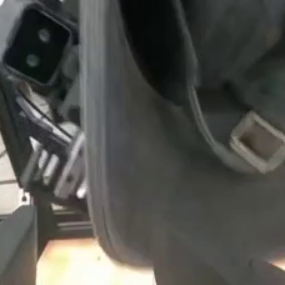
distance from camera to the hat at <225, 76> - 20 centimeters.
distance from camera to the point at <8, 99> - 61 centimeters.
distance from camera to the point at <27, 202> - 66 centimeters.
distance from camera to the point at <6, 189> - 307 centimeters.
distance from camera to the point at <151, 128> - 17 centimeters.
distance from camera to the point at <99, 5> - 13 centimeters.
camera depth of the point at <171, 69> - 18 centimeters.
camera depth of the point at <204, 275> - 8 centimeters.
